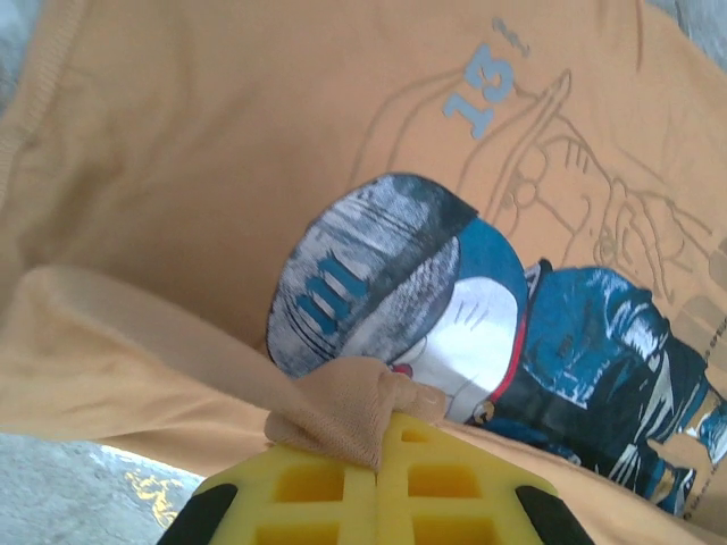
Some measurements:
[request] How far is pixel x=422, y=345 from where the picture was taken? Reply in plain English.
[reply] Its depth is about 0.254 m.
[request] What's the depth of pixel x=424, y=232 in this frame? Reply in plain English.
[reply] Approximately 0.242 m.
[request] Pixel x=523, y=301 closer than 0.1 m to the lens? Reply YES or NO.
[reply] NO.
